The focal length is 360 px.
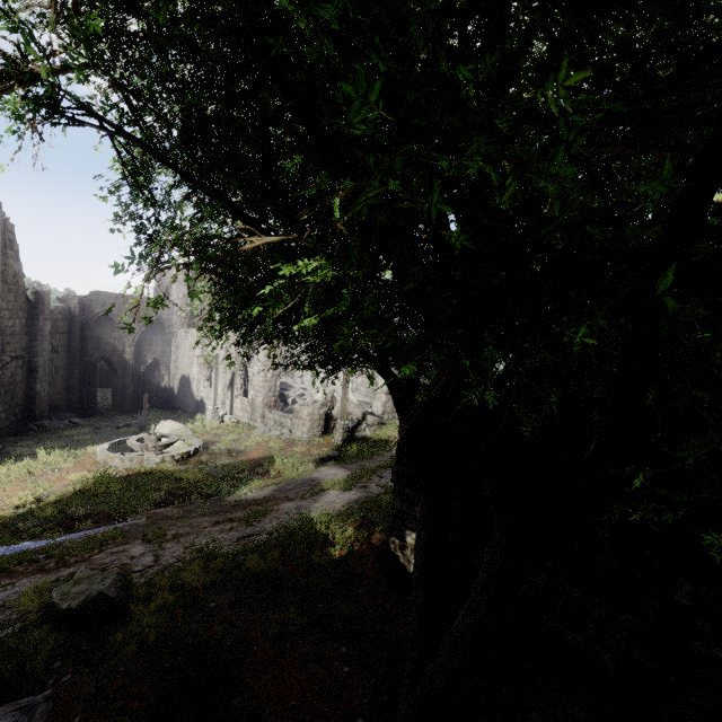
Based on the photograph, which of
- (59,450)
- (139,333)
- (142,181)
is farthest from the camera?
(139,333)

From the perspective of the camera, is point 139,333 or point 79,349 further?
point 139,333

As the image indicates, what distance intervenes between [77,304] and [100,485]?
20.8 meters

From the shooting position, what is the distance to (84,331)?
1111 inches

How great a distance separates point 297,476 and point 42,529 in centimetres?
781

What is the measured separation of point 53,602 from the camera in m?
7.28

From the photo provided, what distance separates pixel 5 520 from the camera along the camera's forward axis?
10.4 m

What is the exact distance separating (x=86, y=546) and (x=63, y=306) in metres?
23.7

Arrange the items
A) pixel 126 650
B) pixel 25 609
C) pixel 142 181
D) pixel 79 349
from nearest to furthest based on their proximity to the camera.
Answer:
pixel 142 181, pixel 126 650, pixel 25 609, pixel 79 349

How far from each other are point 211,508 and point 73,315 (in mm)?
24225

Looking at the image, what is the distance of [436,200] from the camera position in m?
1.15

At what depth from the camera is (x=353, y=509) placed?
39.9ft

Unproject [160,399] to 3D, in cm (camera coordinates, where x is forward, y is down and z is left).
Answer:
(3347, 361, 1856)

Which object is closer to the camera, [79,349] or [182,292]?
[79,349]

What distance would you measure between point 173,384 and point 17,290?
14.6 m

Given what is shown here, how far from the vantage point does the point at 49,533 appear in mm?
9906

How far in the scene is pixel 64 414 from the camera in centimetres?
2545

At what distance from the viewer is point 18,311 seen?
69.1 ft

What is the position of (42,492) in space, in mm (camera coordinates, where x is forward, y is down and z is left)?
(12195, 4440, 10766)

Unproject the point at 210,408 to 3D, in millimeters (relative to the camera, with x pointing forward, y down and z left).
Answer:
(24453, 3248, 10202)

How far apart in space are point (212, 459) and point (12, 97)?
16434 mm

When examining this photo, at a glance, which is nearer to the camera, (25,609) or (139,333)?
(25,609)

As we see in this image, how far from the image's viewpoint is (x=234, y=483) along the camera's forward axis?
13.8 meters
